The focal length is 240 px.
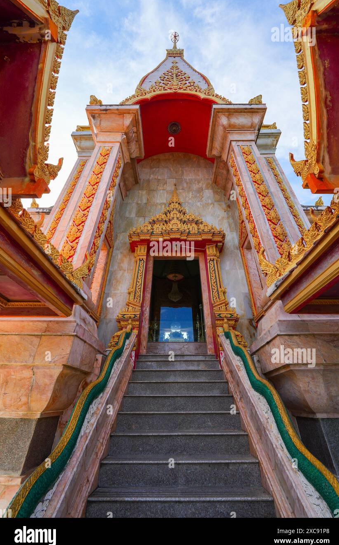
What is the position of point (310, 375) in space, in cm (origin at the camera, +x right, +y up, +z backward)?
(181, -132, -305)

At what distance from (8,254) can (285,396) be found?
385 centimetres

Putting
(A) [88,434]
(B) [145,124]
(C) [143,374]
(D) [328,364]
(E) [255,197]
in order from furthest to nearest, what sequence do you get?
(B) [145,124] > (E) [255,197] > (C) [143,374] > (D) [328,364] > (A) [88,434]

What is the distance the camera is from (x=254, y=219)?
16.4 feet

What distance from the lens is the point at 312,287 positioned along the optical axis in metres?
2.59

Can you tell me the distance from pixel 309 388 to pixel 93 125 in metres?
7.62

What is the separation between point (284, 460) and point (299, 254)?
2.11 meters

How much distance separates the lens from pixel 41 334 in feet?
10.7

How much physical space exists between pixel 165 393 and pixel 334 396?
2373mm

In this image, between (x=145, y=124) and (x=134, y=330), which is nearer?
(x=134, y=330)

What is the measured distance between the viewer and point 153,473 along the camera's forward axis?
2575mm

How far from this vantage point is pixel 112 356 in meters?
3.72

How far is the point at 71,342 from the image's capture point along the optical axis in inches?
128

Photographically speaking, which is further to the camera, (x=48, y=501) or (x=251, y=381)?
(x=251, y=381)

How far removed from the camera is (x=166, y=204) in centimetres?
790

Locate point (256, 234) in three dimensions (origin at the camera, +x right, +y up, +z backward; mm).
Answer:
(1808, 801, -4873)

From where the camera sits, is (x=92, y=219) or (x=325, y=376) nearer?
(x=325, y=376)

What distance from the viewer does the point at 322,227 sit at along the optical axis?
2354 mm

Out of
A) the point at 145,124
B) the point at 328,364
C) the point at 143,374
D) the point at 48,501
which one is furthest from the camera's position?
the point at 145,124

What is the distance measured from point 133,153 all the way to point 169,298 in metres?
5.42

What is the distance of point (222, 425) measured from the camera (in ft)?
10.6

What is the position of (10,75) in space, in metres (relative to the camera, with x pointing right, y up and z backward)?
(-1.86, 2.31, -2.76)

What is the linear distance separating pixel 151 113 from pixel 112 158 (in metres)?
2.80
